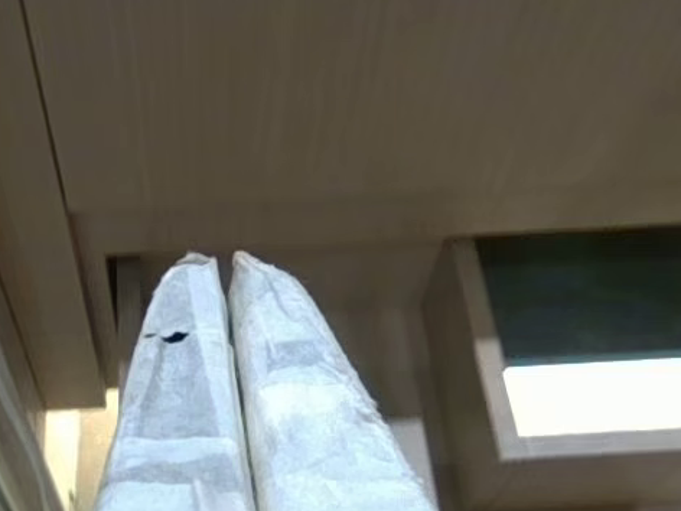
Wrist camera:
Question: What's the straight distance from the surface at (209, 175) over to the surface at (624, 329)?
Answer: Approx. 503 millimeters.

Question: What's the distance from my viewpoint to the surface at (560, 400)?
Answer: Approx. 893 millimeters.

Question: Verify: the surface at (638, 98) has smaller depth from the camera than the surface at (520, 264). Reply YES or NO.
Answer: YES.

